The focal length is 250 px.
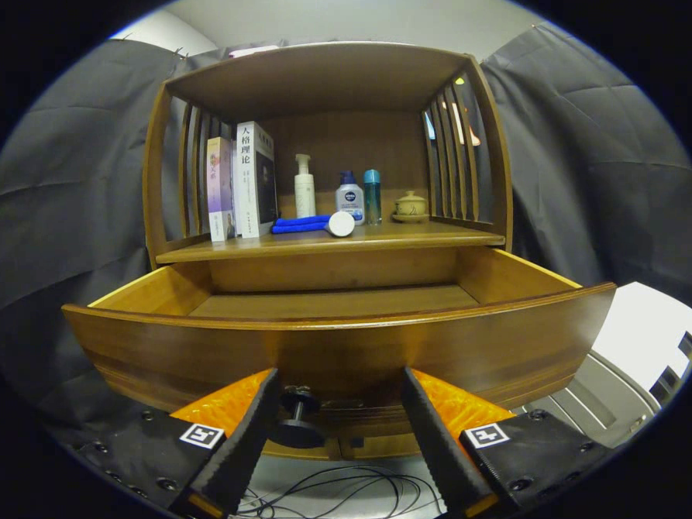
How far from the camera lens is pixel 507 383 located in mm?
143

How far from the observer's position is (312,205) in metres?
0.56

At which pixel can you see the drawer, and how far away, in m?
(340, 348), 0.134 m

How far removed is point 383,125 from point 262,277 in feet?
1.82

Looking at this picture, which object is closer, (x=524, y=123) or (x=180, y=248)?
(x=180, y=248)

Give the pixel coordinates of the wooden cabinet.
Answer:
(324, 77)

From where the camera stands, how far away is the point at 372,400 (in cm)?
14.2

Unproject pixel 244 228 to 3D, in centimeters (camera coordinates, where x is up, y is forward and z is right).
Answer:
(7.2, 46.4, -19.7)

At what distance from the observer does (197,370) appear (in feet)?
0.46

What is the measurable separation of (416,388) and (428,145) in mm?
670

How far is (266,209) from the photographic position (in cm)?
52.3

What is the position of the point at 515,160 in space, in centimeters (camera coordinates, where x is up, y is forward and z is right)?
(53.0, 88.0, 76.4)

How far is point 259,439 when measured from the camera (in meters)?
0.08

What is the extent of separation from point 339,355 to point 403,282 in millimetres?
353

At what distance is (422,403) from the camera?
95mm

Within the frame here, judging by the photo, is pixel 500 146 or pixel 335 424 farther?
pixel 500 146

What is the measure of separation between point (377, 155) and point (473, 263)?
0.43 meters

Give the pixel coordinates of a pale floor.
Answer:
[340,469]

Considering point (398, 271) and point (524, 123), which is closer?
point (398, 271)

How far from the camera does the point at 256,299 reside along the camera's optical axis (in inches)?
17.52
